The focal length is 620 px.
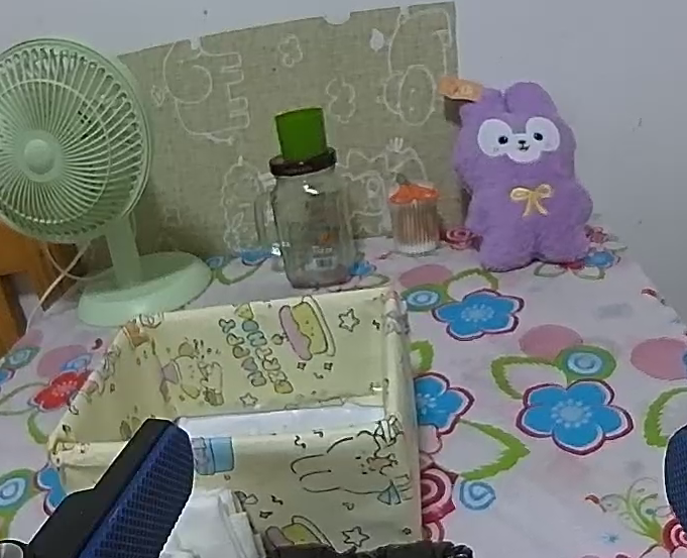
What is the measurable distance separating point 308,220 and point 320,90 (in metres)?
0.184

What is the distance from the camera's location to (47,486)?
42.2 cm

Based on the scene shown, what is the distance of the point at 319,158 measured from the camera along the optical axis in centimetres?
63.1

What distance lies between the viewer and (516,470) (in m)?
0.368

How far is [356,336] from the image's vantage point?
42.5cm

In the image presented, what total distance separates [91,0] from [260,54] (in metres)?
0.247

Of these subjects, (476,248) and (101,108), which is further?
(476,248)

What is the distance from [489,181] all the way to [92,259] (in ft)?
1.836

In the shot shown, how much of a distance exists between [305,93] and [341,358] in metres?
0.416

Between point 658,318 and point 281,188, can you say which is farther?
point 281,188

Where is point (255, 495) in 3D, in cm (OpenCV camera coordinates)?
(-4.7, 11.0, 30.2)

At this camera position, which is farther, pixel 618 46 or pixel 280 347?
pixel 618 46

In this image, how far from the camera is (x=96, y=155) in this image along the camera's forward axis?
55.9 cm

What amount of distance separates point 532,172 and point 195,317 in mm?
383

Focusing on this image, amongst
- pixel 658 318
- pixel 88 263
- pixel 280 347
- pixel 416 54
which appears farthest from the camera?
pixel 88 263

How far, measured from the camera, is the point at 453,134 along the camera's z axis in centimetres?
73.6

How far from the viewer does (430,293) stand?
0.618m

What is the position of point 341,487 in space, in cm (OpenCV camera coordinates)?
(-0.3, 10.4, 29.7)

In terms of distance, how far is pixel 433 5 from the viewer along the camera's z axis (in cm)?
67.6

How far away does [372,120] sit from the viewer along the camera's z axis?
0.740 meters

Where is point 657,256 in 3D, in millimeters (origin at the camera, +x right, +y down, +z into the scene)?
(425, -28, 770)

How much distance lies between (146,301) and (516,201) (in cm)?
42.1

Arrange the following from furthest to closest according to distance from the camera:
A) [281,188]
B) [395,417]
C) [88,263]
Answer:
[88,263] > [281,188] > [395,417]
